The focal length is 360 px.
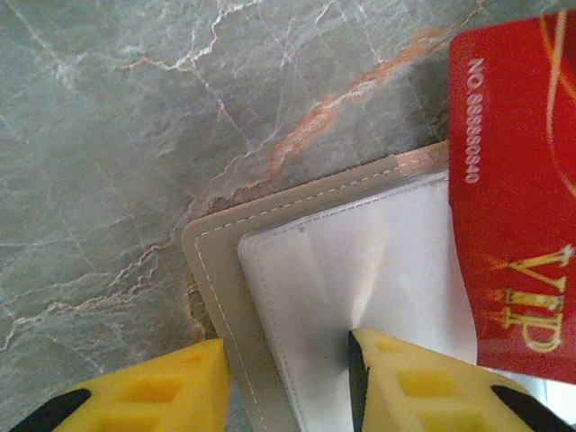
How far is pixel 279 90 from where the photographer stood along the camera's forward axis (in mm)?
85

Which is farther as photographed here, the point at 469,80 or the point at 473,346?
the point at 473,346

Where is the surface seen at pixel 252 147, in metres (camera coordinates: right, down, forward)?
(-0.008, -0.017, 0.087)

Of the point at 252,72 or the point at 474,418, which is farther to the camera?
the point at 252,72

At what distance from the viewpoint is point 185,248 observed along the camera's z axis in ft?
0.294

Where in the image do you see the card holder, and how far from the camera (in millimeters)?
[333,288], 89 millimeters

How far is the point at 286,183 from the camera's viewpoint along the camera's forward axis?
91 mm

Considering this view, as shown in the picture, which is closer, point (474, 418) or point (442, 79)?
point (474, 418)

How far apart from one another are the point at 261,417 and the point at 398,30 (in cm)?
11.4

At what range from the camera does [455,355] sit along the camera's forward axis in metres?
0.102

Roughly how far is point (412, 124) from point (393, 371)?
60mm

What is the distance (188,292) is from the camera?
9.4 cm

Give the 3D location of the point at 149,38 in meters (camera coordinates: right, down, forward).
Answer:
(-0.030, -0.039, 0.077)

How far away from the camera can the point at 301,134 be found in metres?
0.088

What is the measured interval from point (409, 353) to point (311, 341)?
0.088 feet

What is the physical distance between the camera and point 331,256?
87 millimetres

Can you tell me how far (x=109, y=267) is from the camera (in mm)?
89
